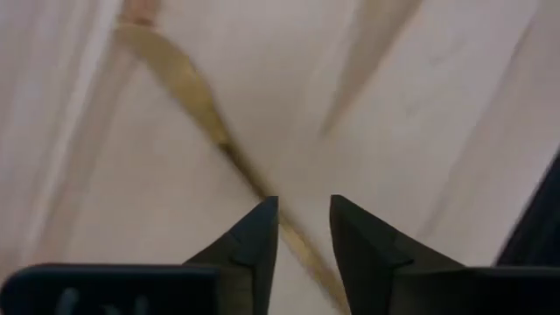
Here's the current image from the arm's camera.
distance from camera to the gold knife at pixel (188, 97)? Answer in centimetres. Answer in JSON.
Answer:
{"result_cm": 12.6}
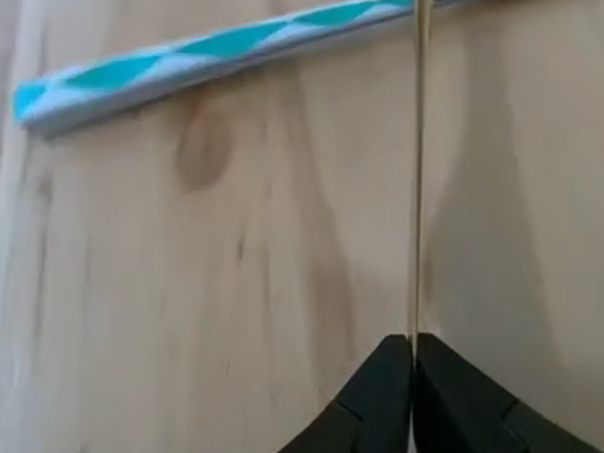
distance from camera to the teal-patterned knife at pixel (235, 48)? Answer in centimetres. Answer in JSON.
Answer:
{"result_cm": 14.2}
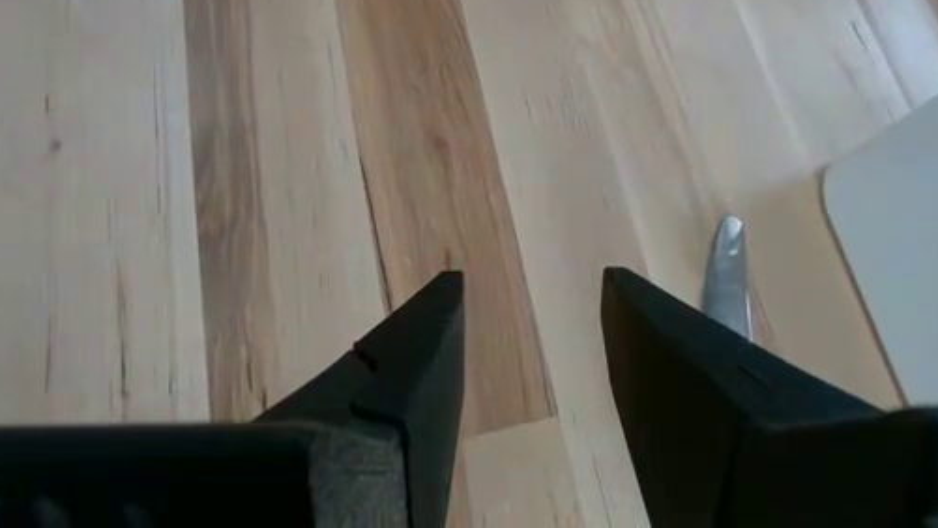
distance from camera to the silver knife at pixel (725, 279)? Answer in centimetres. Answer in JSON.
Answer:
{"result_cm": 21.2}
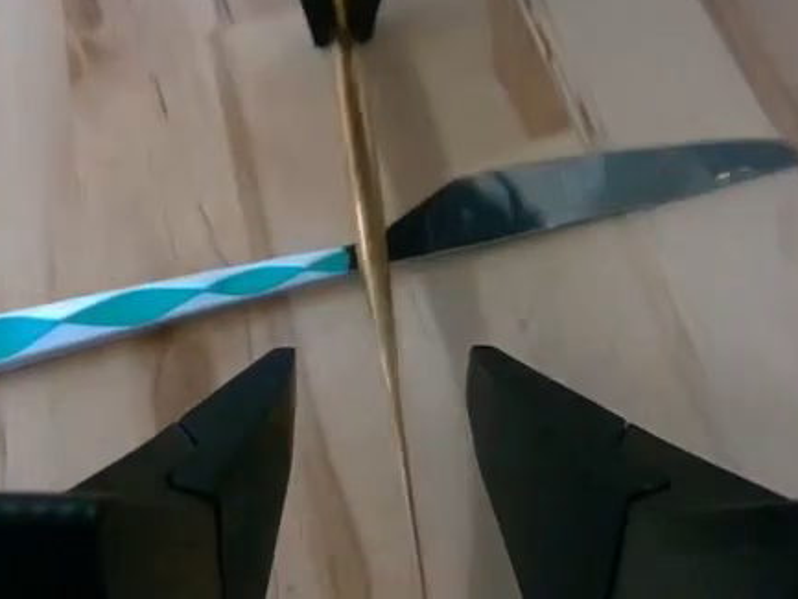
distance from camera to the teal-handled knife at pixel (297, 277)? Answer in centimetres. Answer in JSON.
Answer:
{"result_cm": 14.0}
